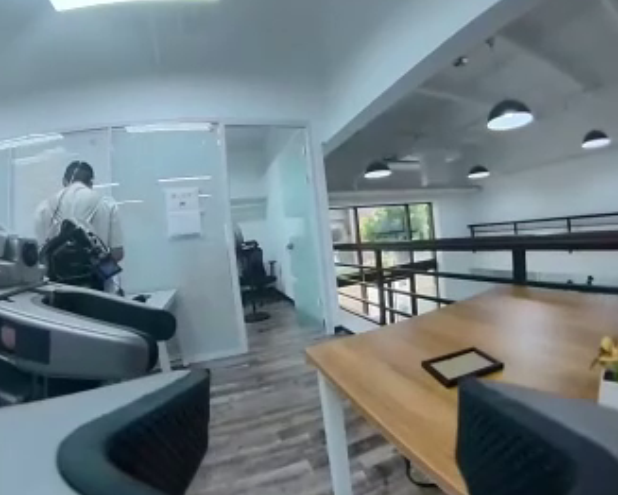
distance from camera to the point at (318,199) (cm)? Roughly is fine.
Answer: Roughly 300cm
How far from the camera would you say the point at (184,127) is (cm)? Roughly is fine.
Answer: Roughly 254cm
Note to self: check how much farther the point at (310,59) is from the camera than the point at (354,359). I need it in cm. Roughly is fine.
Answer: Roughly 218cm
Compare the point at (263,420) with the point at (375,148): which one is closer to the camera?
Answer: The point at (263,420)
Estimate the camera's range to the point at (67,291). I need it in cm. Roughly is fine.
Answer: Roughly 18cm
